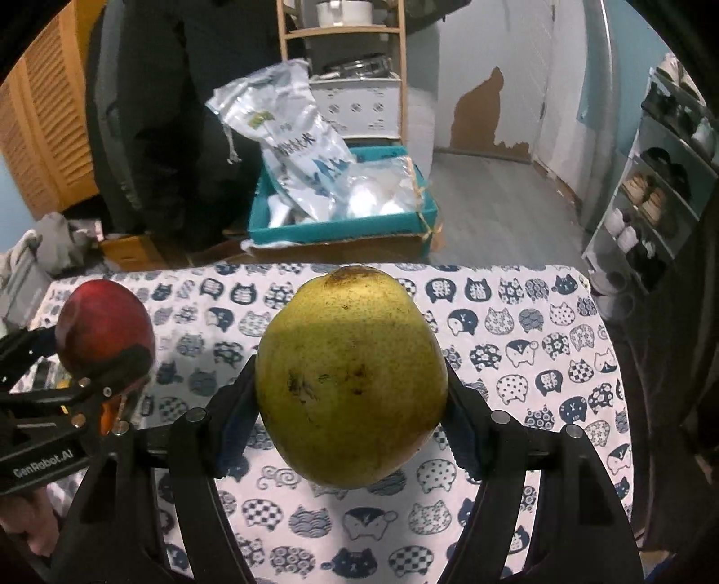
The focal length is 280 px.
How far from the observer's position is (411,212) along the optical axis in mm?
471

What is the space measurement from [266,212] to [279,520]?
54.6cm

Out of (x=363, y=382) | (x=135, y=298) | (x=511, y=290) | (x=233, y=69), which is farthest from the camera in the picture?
(x=233, y=69)

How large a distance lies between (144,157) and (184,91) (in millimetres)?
160

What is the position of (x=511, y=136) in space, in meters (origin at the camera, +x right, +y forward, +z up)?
(0.993, 1.271, 0.935)

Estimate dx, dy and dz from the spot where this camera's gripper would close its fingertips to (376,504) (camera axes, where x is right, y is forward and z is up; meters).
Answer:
(0.026, 0.075, -0.166)

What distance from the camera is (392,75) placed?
1.844 ft

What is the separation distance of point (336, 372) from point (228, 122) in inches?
19.84

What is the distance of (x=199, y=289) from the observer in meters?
0.35

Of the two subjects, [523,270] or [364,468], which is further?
[523,270]

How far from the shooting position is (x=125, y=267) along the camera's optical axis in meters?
0.83

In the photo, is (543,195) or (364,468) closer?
(364,468)

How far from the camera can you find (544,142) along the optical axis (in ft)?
3.90

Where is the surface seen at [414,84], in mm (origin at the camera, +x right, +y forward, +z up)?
(240, 767, 734)

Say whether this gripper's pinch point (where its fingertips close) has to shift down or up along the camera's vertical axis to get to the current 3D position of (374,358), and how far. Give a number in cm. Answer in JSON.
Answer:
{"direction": "up", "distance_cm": 1.7}

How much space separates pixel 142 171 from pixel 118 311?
1.698 feet

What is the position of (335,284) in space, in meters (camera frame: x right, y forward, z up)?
(-0.004, 0.089, 0.002)

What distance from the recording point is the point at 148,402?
0.25m

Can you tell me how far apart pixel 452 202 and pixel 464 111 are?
652mm

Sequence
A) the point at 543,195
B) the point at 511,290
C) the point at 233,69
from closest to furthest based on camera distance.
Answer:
the point at 511,290
the point at 233,69
the point at 543,195

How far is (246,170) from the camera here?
1.817 ft

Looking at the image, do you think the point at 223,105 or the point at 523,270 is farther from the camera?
the point at 223,105

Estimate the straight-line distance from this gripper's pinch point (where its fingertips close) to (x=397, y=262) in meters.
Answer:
0.45

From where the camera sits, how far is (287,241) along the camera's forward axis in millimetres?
493

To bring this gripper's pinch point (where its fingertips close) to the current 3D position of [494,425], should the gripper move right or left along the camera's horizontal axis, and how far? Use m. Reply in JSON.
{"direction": "right", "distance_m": 0.043}

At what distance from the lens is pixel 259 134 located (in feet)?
1.39

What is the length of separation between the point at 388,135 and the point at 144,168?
23.21 inches
